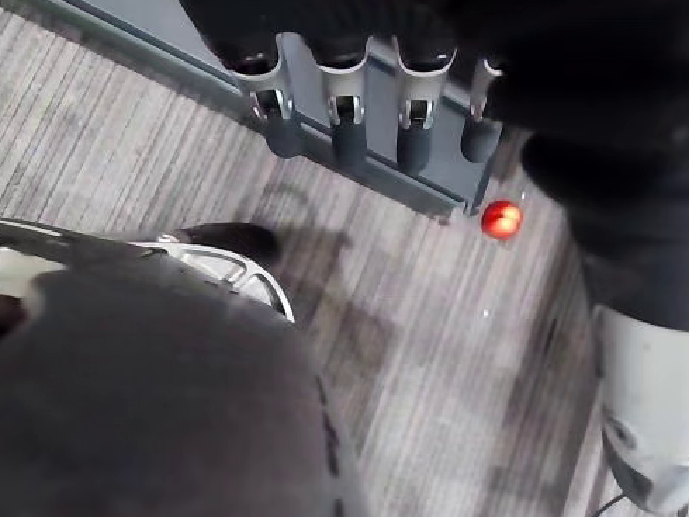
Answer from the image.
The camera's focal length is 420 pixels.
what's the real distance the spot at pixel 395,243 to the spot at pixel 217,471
53.7cm

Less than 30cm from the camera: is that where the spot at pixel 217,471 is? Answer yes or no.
yes

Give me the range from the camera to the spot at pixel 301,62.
47.4cm

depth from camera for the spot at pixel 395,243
62.9cm

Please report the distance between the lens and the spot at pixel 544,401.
67.5cm

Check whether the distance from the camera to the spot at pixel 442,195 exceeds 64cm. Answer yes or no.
no

